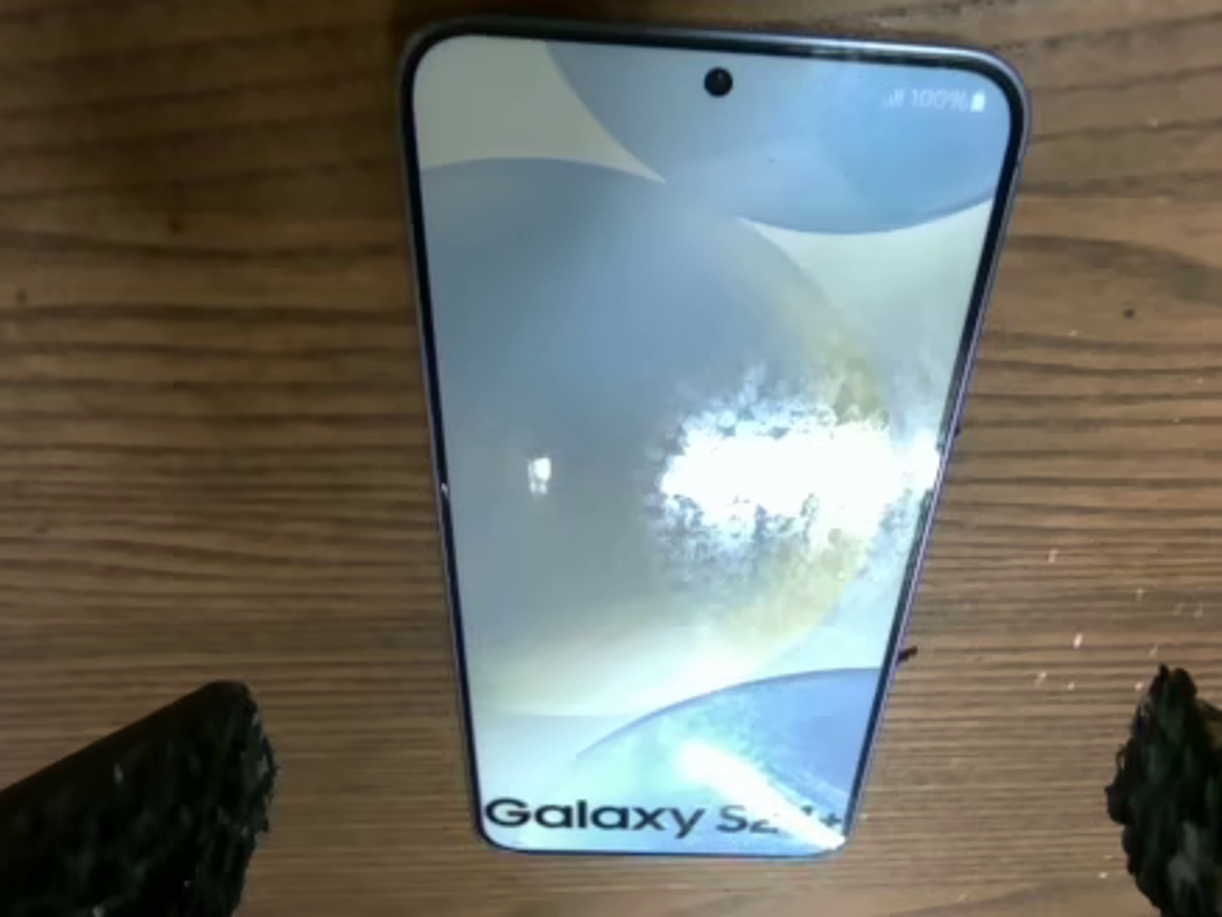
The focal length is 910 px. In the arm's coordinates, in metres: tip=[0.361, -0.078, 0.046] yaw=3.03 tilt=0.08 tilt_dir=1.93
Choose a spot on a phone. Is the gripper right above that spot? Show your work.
Phone: pixel (711, 415)
Going straight down, the gripper lands at: (695, 476)
Offset right in the picture ≈ 0.003 m
Offset up in the picture ≈ 0.011 m
Picture right, in the arm's axes = (cos(yaw), sin(yaw)) = (cos(3.03), sin(3.03)) = (-0.994, 0.111)
Picture up, in the arm's axes = (-sin(yaw), cos(yaw)) = (-0.111, -0.994)
Move = offset right * picture right + offset up * picture up = 0.003 * (-0.994, 0.111) + 0.011 * (-0.111, -0.994) = (-0.004, -0.011) m
Target = tip + move = (0.361, -0.078) + (-0.004, -0.011) = (0.357, -0.089) m
Distance to move = sqrt((-0.004)^2 + (-0.011)^2) = 0.012 m
Lined up (within 0.02 m)? 0.012 < 0.02, so yes
